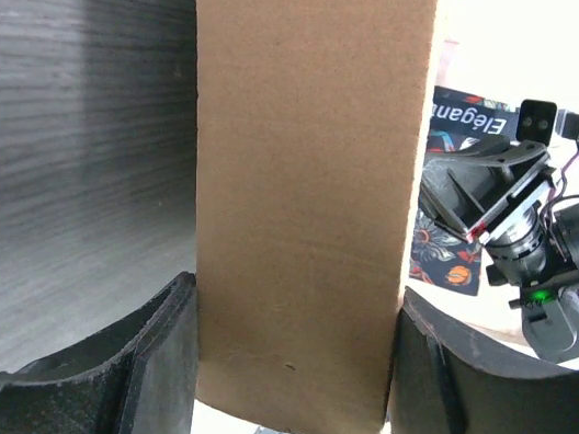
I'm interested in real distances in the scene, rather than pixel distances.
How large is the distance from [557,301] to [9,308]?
0.430 meters

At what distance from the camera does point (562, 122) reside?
0.387 metres

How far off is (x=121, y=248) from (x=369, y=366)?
0.099m

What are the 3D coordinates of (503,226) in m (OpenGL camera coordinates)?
(0.182, -0.008, -0.359)

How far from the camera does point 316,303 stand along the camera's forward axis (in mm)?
115

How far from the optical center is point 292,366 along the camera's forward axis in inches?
4.84

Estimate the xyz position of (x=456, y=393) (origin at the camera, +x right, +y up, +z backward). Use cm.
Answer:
(2.8, -3.0, -7.0)

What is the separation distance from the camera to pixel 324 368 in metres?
0.120

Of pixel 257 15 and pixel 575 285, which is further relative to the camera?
pixel 575 285

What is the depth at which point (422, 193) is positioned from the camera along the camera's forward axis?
0.366 metres

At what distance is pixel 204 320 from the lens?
128 mm

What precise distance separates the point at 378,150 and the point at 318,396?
72 millimetres

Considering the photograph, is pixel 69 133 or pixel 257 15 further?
pixel 69 133

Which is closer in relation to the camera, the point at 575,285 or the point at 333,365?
the point at 333,365

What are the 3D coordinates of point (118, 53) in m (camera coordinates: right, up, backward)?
(-0.053, 0.051, -0.136)

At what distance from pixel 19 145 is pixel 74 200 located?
0.025 meters

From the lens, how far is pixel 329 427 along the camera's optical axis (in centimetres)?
12.4

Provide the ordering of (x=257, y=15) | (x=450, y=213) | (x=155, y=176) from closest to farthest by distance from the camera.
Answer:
1. (x=257, y=15)
2. (x=155, y=176)
3. (x=450, y=213)

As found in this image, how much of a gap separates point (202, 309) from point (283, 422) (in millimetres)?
42

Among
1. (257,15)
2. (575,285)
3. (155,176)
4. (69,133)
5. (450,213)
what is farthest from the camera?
(575,285)

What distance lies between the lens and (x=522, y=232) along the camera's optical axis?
0.386 metres

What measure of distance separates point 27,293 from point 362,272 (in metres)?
0.099

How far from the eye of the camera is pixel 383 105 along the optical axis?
99mm
